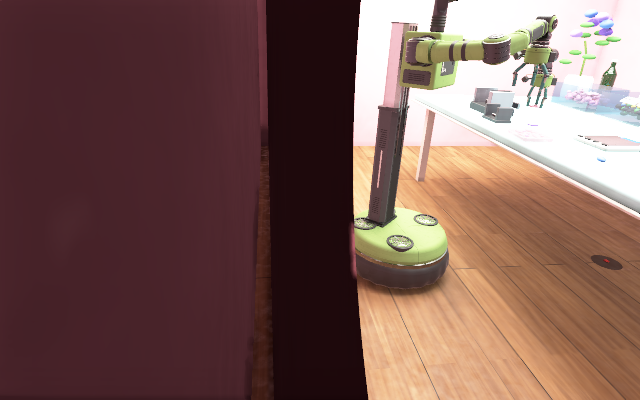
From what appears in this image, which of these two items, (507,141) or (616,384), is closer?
(616,384)

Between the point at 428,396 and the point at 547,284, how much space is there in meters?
1.09

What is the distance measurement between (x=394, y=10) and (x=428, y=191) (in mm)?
1911

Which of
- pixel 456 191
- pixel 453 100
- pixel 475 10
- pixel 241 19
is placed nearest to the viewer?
pixel 241 19

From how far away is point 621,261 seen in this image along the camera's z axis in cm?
228.0

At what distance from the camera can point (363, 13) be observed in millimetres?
3716

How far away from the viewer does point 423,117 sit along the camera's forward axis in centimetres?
424.8

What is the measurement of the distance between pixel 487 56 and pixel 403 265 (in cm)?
100.8

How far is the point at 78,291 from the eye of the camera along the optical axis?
14.9cm

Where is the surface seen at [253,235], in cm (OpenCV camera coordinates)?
(-31.4, 16.8, 177.8)

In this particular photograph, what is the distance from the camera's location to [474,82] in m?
4.15

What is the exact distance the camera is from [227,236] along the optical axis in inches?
26.81

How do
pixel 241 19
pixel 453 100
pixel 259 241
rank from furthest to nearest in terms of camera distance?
1. pixel 453 100
2. pixel 259 241
3. pixel 241 19

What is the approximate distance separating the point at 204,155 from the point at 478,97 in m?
2.53

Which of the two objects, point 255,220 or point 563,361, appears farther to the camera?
point 255,220

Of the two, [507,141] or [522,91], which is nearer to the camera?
[507,141]

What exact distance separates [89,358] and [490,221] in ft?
9.39

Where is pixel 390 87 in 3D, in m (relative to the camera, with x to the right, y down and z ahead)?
(0.335, -0.535, 1.789)

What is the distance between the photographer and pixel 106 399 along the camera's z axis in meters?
0.17

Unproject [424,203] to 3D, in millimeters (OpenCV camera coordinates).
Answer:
(814, 27, 2933)

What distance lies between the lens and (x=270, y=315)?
173.7 centimetres

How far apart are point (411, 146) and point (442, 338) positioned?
118.84 inches

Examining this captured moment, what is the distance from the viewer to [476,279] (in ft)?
6.74
